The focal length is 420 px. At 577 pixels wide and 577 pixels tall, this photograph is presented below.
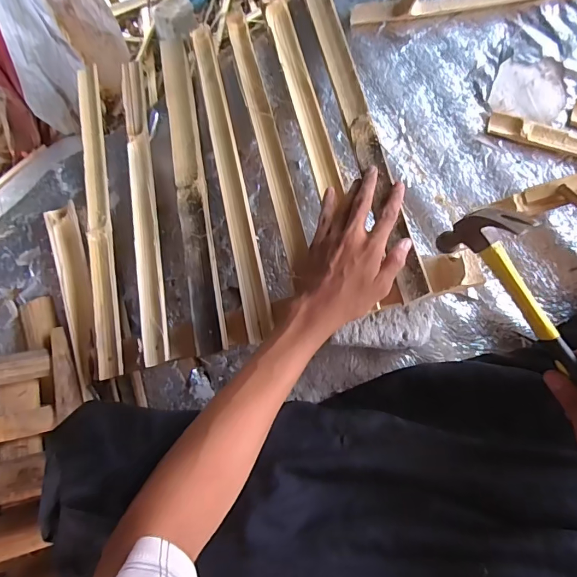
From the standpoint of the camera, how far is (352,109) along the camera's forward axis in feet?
1.821

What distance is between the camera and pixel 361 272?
1.514ft

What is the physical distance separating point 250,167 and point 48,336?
39.1 cm

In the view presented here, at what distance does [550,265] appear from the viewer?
1.822ft

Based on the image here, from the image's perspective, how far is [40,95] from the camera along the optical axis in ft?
3.340

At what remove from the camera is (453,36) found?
588 millimetres

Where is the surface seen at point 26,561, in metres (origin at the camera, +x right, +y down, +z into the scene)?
(-0.327, 0.341, 0.518)

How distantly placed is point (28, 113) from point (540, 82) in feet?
3.828

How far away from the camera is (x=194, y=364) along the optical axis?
0.617 meters

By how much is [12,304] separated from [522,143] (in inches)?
30.75

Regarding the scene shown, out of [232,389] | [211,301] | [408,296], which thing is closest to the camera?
[232,389]

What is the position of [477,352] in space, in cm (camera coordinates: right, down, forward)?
(25.9, 8.8, 56.7)

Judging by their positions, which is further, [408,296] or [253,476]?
[408,296]

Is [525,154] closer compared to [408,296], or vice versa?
[408,296]

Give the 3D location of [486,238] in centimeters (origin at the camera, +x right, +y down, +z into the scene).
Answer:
(18.0, -4.5, 37.8)

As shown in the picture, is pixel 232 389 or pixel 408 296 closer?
pixel 232 389

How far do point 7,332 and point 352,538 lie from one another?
0.574 m

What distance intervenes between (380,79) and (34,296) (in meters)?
0.613

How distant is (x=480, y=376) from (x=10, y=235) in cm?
71.1

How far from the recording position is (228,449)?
1.269ft

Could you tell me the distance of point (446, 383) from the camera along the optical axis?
1.599 feet

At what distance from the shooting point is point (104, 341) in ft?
1.886

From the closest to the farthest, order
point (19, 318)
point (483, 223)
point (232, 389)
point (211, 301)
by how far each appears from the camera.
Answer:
point (483, 223)
point (232, 389)
point (211, 301)
point (19, 318)
